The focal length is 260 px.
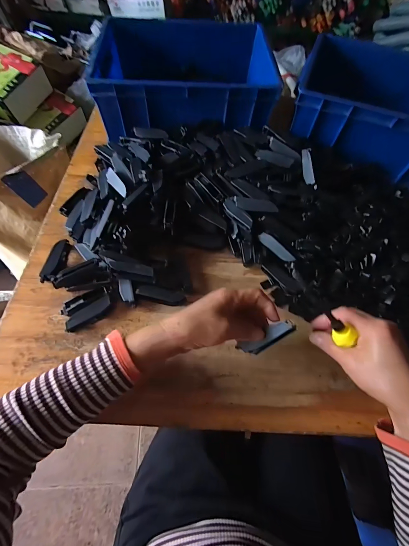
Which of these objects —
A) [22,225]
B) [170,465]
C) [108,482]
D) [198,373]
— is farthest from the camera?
[108,482]

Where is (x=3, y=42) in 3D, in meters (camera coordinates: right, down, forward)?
(-0.881, -1.011, 1.124)

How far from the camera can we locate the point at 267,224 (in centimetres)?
40.1

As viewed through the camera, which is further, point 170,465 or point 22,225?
point 22,225

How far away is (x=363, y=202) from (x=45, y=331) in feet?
1.742

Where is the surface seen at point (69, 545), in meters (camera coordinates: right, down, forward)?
(-0.407, 0.823, 0.773)

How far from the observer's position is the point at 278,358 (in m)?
0.348

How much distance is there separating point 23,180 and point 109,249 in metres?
0.414

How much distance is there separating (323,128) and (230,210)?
10.31 inches

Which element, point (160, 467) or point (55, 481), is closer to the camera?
point (160, 467)

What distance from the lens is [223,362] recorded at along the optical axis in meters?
0.339

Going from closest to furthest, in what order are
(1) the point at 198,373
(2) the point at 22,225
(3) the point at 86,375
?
(3) the point at 86,375 → (1) the point at 198,373 → (2) the point at 22,225

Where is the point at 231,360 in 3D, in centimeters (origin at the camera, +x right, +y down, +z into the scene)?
(3.7, 11.7, 34.2)

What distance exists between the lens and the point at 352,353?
0.271 metres

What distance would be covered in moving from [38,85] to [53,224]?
1036 mm

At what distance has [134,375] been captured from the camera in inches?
10.08

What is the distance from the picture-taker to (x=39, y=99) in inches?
43.36

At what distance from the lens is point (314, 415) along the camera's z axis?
315 millimetres

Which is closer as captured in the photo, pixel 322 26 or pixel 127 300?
pixel 127 300

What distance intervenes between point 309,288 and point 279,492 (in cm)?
31.6

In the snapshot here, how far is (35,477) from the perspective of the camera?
0.825 meters

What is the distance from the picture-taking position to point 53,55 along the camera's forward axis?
3.928 feet

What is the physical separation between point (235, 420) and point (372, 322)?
190mm
